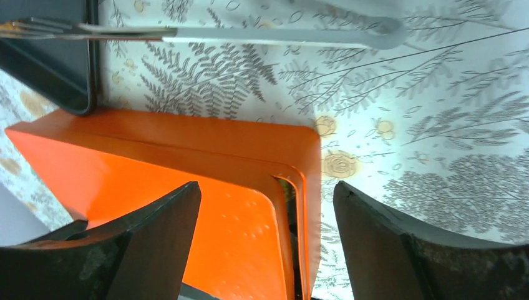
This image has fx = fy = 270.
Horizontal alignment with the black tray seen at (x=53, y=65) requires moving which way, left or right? left
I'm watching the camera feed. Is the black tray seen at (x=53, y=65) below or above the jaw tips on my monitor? above
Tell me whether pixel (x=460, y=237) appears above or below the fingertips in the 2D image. below
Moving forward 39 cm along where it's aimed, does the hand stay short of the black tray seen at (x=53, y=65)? no
